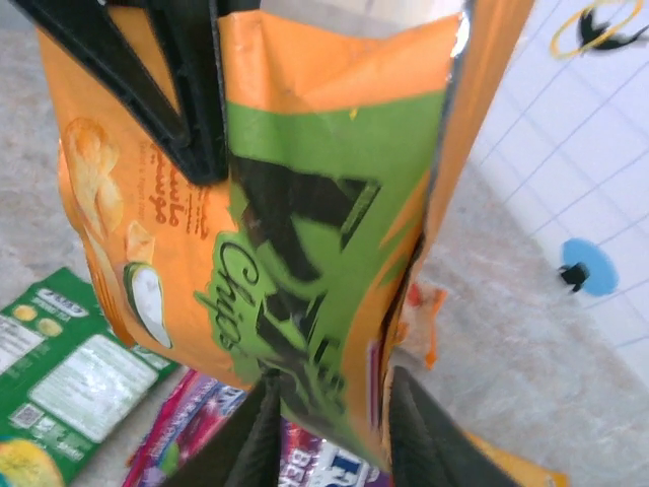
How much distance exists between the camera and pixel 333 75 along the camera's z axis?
0.076 metres

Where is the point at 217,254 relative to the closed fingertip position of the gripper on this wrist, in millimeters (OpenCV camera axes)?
(-34, -32, 21)

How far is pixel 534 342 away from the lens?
18.75 inches

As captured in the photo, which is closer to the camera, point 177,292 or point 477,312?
point 177,292

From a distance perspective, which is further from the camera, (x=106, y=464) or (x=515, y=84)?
(x=515, y=84)

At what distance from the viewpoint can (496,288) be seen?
0.509 meters

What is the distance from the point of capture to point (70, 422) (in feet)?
0.860

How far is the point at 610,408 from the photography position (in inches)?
17.94

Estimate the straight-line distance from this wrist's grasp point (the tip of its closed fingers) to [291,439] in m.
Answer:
0.176

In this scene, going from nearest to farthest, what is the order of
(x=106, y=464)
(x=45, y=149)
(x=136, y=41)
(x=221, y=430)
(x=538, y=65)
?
(x=221, y=430) → (x=136, y=41) → (x=106, y=464) → (x=45, y=149) → (x=538, y=65)

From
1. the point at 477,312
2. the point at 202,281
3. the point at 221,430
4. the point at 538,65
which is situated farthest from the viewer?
the point at 538,65

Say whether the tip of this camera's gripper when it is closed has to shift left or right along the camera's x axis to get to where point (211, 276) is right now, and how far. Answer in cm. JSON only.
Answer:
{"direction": "left", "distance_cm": 3.8}

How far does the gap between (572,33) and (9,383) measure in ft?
2.311

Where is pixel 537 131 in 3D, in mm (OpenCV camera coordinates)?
(312, -168, 585)

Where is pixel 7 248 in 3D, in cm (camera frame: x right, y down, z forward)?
(-27.6, 0.3, 33.7)

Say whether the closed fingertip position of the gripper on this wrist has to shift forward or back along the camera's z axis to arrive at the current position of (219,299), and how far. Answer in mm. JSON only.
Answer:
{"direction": "forward", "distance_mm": 29}

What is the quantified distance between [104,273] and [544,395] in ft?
1.498

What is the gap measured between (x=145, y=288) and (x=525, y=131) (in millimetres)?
618

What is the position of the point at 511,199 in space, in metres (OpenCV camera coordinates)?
(0.297, -0.072, 0.641)

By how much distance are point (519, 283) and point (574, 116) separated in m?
0.243

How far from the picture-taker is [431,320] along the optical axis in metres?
0.413

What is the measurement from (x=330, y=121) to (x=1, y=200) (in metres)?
0.413

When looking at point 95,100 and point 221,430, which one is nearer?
point 221,430

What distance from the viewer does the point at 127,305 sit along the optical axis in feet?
0.516

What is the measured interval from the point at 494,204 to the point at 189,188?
1.920ft

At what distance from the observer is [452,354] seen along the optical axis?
0.426 meters

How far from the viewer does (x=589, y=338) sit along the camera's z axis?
51.2 centimetres
